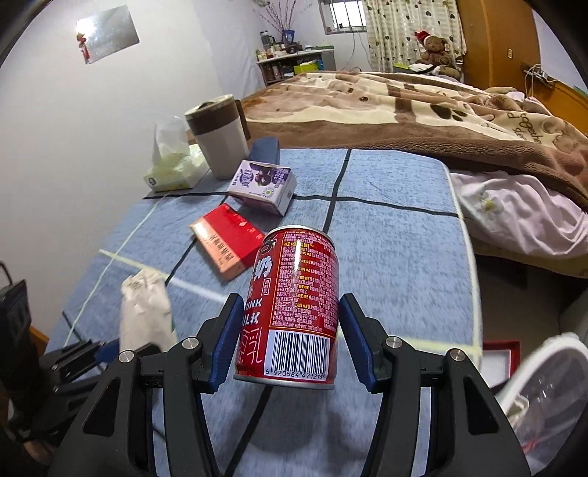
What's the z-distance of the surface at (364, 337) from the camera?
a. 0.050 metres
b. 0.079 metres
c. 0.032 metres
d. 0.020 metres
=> b
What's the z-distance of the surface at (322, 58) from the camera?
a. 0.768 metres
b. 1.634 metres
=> b
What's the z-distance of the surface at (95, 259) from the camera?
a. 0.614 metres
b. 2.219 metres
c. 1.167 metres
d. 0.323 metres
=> d
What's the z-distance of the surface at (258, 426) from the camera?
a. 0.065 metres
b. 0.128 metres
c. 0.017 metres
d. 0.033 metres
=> b
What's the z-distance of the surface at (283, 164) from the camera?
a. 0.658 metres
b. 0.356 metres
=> b
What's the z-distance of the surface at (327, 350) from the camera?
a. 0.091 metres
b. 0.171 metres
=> a
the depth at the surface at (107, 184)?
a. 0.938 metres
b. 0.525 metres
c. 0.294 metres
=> a
